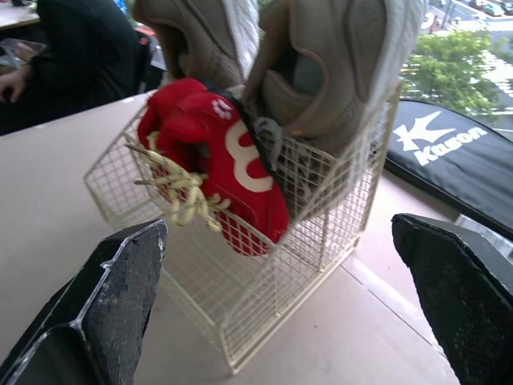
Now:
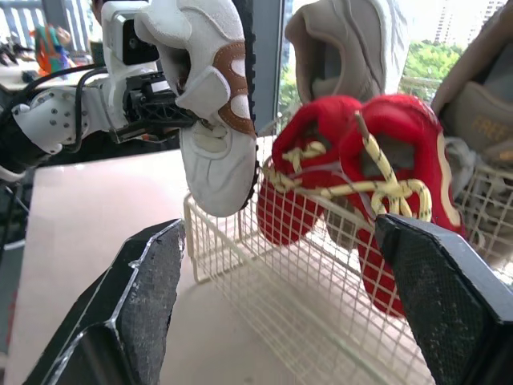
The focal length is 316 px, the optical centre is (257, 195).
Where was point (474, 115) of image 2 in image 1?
[275, 98]
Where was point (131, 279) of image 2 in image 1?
on the gripper
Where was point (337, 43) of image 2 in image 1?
[179, 26]
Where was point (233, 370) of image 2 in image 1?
hidden
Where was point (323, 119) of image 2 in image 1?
[166, 111]
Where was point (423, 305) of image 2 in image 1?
on the gripper
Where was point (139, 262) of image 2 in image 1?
on the gripper
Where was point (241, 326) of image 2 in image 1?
hidden
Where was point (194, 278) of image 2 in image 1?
hidden
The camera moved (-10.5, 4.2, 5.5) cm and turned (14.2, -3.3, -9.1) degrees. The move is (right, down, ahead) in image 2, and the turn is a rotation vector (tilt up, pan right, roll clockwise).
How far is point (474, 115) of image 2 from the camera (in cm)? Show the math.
Match in image 1: (275, 98)
Lens distortion: small
Corrected for the turn = (275, 98) rotated by (-14.2, 3.3, 9.1) degrees = (301, 184)
Disparity in x = 301 - 474 = -173 px
Pixels from centre = 301 - 257 = 44 px
Depth = (focal length × move right - pixels from centre × move ahead) / disparity = (316 × (-10.5) - 44 × 5.5) / (-173) = (-3318 - 242) / (-173) = -3560 / (-173) = 20.6 cm
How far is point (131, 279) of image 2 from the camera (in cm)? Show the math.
Match in image 1: it moves with the camera, so can't triangulate
Depth ≈ 6.7 cm
